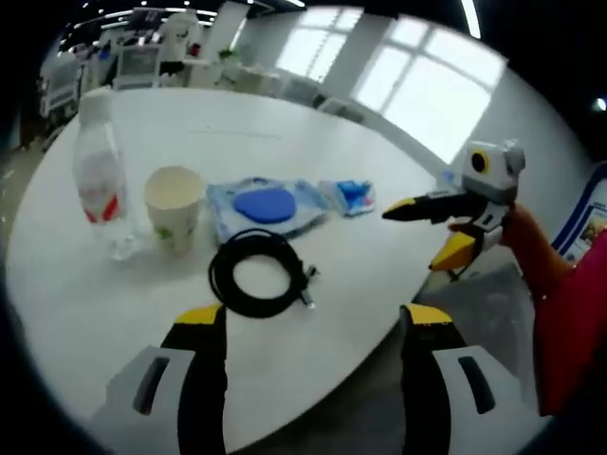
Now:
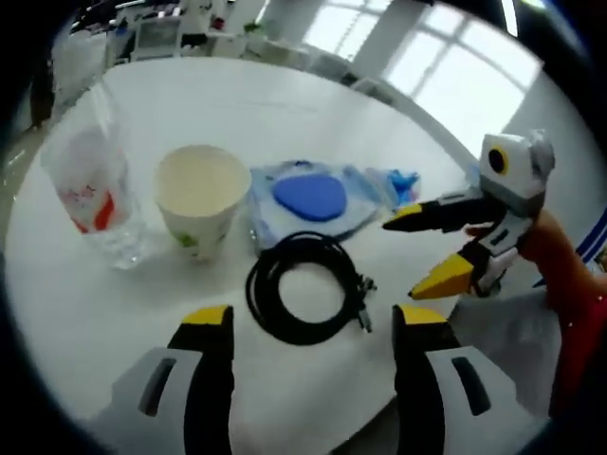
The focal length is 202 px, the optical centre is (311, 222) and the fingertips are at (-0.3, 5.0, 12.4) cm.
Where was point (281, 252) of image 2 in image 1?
[236, 246]
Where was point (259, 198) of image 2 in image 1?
[221, 208]
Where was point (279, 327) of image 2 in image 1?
[236, 303]
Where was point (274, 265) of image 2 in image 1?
[231, 256]
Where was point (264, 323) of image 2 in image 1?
[224, 300]
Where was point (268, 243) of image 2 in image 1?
[225, 238]
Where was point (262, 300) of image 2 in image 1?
[221, 282]
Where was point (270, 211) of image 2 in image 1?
[230, 217]
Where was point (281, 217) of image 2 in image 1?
[238, 221]
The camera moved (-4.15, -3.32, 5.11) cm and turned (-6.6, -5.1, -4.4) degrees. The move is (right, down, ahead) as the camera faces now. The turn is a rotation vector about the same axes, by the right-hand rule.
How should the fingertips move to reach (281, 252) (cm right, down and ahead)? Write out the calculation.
In image 1: (236, 246)
Lens distortion: small
Without the rotation = (236, 246) rotated by (6.6, 5.1, 4.4) degrees = (256, 217)
Shift in y = 217 − 252 = -35 px
Pixels from centre = 217 − 222 = -5 px
Depth = (focal length × move down − pixels from centre × move ahead) ÷ shift = (202 × (-3.32) − (-5) × 5.11) ÷ (-35) = (-670.64 − (-25.55)) ÷ (-35) = -645.09 ÷ (-35) = 18.4 cm
Right of the camera = (x − centre x) × depth ÷ focal length = (281 − 311) × 18.4 ÷ 202 = -2.7 cm
Down from the camera = (y − centre y) × depth ÷ focal length = (252 − 222) × 18.4 ÷ 202 = 2.7 cm
From the fingertips = (right, down, depth) − fingertips = (-2.7, 2.7, 18.4) − (-0.3, 5.0, 12.4) = (-2.4, -2.3, 6.0) cm
Between the fingers? no
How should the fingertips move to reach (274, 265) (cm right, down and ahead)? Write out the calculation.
In image 1: (231, 256)
Lens distortion: small
Without the rotation = (231, 256) rotated by (6.6, 5.1, 4.4) degrees = (250, 226)
Shift in y = 226 − 265 = -39 px
Pixels from centre = 226 − 222 = 4 px
Depth = (focal length × move down − pixels from centre × move ahead) ÷ shift = (202 × (-3.32) − 4 × 5.11) ÷ (-39) = (-670.64 − 20.44) ÷ (-39) = -691.08 ÷ (-39) = 17.7 cm
Right of the camera = (x − centre x) × depth ÷ focal length = (274 − 311) × 17.7 ÷ 202 = -3.2 cm
Down from the camera = (y − centre y) × depth ÷ focal length = (265 − 222) × 17.7 ÷ 202 = 3.8 cm
From the fingertips = (right, down, depth) − fingertips = (-3.2, 3.8, 17.7) − (-0.3, 5.0, 12.4) = (-2.9, -1.2, 5.3) cm
Between the fingers? no
